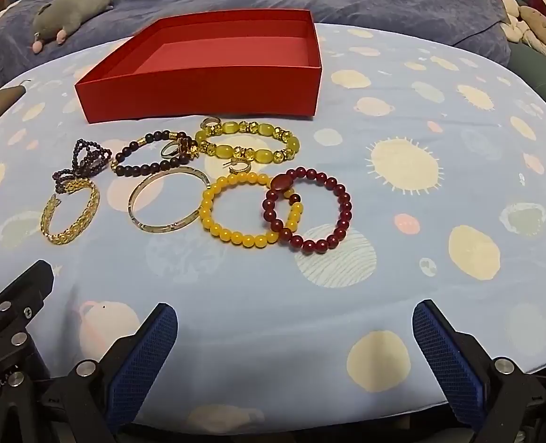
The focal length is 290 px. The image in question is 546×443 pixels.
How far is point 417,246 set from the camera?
0.577 ft

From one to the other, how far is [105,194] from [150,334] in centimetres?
15.5

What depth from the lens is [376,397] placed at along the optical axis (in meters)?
0.122

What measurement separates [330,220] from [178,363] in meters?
0.128

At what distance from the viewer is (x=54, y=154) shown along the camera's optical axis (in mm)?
241

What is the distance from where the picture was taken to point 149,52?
1.187ft

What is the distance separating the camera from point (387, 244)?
0.177 metres

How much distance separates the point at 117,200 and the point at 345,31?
466mm

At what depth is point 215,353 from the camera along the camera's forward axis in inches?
5.46

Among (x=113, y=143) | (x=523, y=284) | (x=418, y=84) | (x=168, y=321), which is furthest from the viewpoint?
(x=418, y=84)

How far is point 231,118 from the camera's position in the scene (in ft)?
0.850

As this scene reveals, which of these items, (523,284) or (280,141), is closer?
(523,284)

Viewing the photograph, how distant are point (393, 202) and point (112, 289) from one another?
19.8 cm

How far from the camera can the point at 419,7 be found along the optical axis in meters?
0.798

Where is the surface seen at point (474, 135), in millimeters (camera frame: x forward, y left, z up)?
(257, -221, 98)

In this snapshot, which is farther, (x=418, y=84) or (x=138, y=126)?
(x=418, y=84)

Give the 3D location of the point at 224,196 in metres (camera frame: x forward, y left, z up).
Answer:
(0.202, 0.034, 0.018)

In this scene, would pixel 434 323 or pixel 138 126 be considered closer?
pixel 434 323

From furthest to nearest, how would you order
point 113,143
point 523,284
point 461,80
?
point 461,80
point 113,143
point 523,284

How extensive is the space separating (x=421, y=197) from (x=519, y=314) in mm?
117

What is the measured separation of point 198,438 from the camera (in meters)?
0.116

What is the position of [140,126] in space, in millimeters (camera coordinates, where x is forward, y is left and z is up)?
(253, 130, 92)

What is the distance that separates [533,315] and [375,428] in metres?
0.139
